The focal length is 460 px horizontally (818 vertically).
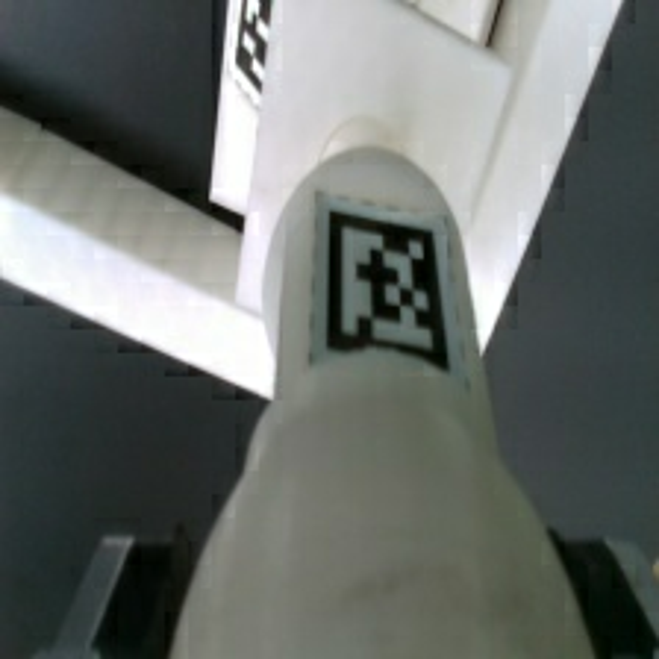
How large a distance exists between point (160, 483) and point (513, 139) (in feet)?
0.621

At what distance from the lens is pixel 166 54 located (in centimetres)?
16.6

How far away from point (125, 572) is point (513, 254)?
0.130m

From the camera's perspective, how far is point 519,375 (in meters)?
0.220

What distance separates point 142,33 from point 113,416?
0.354 feet

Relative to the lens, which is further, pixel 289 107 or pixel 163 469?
pixel 163 469

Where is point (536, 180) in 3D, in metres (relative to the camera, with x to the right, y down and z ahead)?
(0.065, -0.026, 0.150)

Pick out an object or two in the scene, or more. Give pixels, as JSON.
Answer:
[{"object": "bulb", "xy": [369, 413]}]

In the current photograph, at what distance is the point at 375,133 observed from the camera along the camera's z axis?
0.119m

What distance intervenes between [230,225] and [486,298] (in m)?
0.101

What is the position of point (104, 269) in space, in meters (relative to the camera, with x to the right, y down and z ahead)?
(-0.083, -0.011, 0.169)

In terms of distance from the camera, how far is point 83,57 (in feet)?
0.542

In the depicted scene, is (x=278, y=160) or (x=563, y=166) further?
(x=563, y=166)

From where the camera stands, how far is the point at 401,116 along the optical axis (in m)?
0.119

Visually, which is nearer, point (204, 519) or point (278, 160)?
point (278, 160)

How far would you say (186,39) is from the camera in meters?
0.164

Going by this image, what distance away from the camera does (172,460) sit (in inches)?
9.19

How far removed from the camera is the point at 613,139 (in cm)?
18.2
